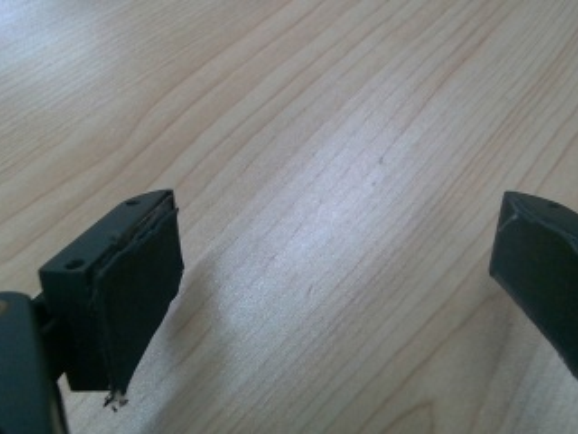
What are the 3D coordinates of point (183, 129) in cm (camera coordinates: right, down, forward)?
(-3.6, -3.0, 13.9)

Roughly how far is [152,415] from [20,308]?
0.160 ft

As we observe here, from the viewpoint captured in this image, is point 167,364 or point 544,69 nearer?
point 167,364

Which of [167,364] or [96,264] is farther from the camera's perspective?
[167,364]

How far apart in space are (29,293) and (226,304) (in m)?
0.056

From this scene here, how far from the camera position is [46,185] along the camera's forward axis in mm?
130

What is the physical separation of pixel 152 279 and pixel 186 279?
0.031 m

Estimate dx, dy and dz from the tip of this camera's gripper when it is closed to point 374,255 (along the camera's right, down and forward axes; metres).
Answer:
(0.009, 0.010, 0.005)

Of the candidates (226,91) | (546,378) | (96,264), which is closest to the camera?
(96,264)

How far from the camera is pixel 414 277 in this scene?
113mm

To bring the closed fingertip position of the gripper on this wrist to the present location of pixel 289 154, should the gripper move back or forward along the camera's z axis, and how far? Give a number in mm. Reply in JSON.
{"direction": "forward", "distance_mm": 22}

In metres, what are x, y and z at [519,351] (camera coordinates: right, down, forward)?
(0.063, 0.037, 0.103)

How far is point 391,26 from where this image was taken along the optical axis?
6.29 inches

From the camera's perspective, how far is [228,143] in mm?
135

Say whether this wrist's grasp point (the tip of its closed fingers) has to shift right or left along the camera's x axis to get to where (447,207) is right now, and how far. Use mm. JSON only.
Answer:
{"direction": "right", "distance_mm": 34}

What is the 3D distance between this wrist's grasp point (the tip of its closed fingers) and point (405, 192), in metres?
0.028

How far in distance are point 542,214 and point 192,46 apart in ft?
0.450

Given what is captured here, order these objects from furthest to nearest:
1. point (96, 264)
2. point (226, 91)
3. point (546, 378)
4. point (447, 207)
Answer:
point (226, 91), point (447, 207), point (546, 378), point (96, 264)

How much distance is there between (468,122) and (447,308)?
6.9 cm

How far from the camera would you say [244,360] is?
105 mm

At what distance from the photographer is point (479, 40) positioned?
0.510 ft

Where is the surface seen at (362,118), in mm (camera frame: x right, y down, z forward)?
(26, -35, 139)

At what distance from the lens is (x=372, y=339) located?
10.6 centimetres

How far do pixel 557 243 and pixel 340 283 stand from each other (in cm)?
5.7

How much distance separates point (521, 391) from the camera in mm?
98

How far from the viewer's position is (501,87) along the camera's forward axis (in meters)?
0.144
